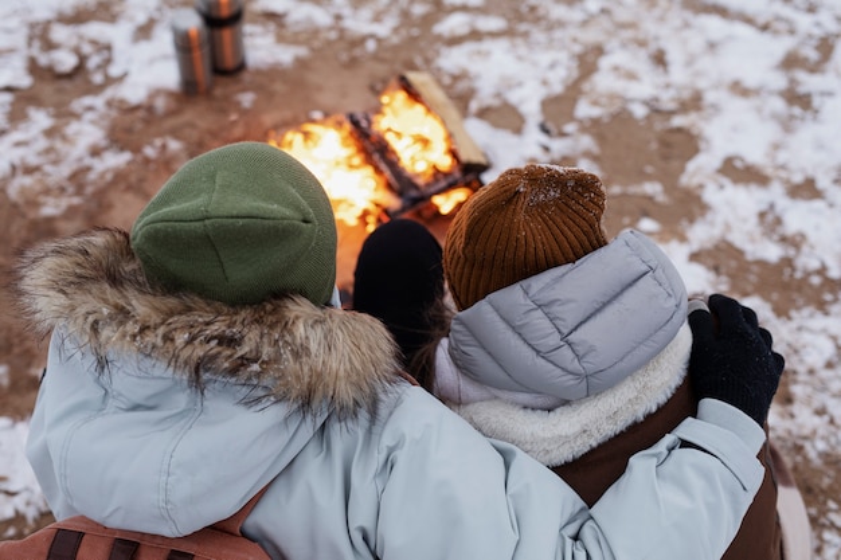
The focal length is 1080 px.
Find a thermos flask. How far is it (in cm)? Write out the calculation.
Location: (192, 51)
Edges: (184, 8), (199, 93)
Size in pixels = sqrt((199 - 184)^2 + (93 - 8)^2) = 86 px
True size ≈ 16.8 cm
Depth = focal length * true size / size in pixels = 1080 * 16.8 / 86 = 211.0 cm
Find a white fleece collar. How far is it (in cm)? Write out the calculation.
Location: (586, 411)
Edges: (487, 435), (685, 374)
Size in pixels = sqrt((685 - 487)^2 + (435 - 374)^2) = 207 px
True size ≈ 22.1 cm
Depth = focal length * true size / size in pixels = 1080 * 22.1 / 207 = 115.3 cm
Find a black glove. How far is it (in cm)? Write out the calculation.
Location: (734, 357)
Edges: (710, 297), (763, 425)
Size in pixels = sqrt((763 - 710)^2 + (425 - 297)^2) = 139 px
True size ≈ 15.5 cm
Depth = focal length * true size / size in pixels = 1080 * 15.5 / 139 = 120.4 cm
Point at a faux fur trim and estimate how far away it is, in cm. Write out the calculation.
Location: (204, 328)
Edges: (16, 271), (398, 379)
Size in pixels = sqrt((398 - 16)^2 + (379 - 271)^2) = 397 px
True size ≈ 37.4 cm
Depth = focal length * true size / size in pixels = 1080 * 37.4 / 397 = 101.7 cm
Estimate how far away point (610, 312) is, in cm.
111.7
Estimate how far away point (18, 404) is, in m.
1.715
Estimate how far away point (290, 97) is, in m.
2.251
